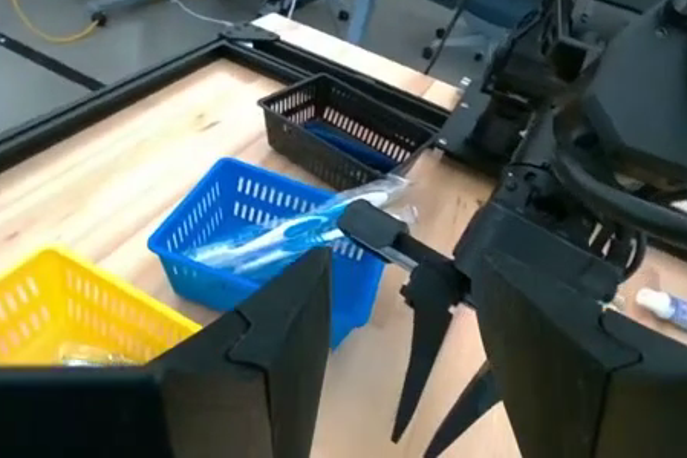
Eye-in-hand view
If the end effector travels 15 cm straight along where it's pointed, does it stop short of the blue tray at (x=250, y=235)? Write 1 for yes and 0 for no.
1
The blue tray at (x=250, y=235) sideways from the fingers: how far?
93 mm left to line up with the blue tray at (x=250, y=235).
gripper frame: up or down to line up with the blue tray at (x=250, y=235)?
In gripper coordinates, the vertical direction toward the blue tray at (x=250, y=235) is down.
